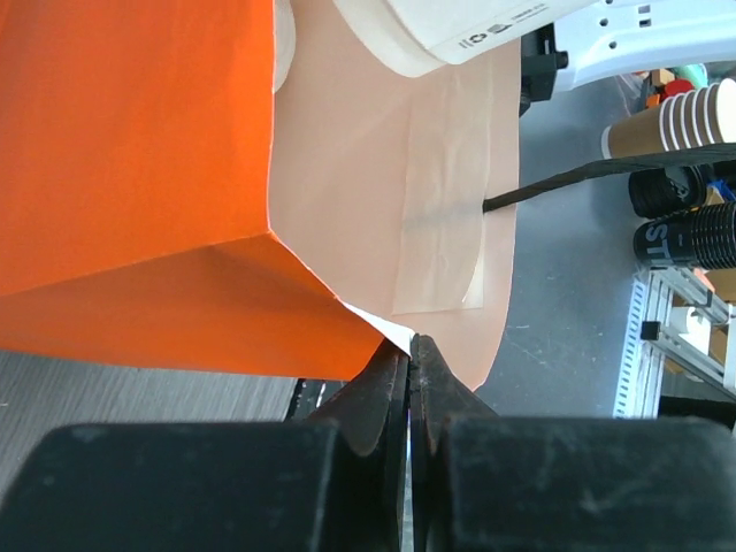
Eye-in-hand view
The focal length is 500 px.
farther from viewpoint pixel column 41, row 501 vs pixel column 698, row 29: pixel column 698, row 29
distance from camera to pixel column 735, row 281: 86.1 cm
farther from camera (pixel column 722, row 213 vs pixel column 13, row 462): pixel column 722, row 213
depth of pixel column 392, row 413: 8.5 cm
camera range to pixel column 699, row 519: 2.8 cm
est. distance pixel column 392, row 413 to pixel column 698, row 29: 40.9 cm
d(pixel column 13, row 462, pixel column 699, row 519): 37.4 cm
